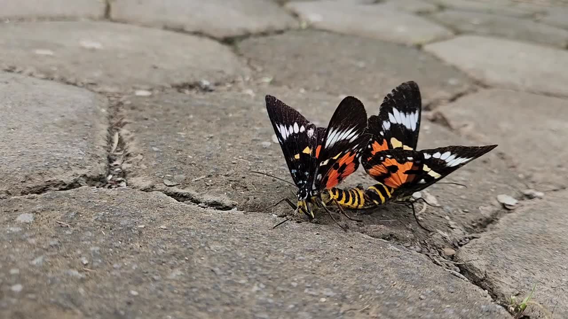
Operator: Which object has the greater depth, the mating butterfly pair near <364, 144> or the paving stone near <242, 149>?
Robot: The paving stone.
